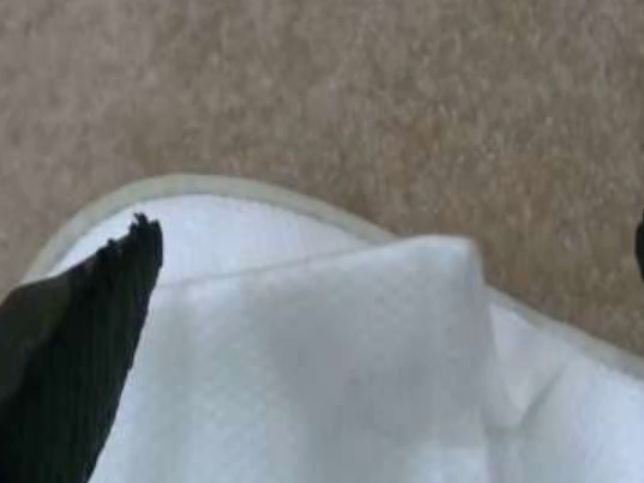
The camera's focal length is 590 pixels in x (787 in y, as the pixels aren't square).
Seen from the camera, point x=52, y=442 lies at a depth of 85 millimeters.
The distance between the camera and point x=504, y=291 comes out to 211 millimeters.
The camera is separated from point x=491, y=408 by 167 millimeters.
